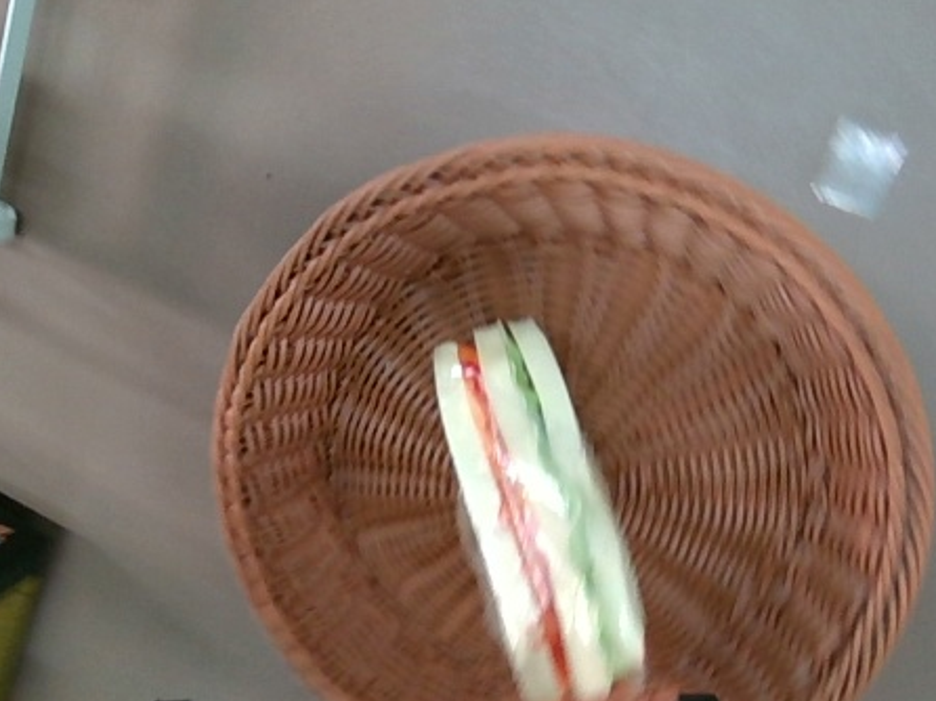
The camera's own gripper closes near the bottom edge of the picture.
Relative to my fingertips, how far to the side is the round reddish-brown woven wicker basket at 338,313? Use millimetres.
Left: 52 millimetres
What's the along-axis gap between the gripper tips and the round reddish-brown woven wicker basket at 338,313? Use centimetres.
Roughly 19.8 centimetres
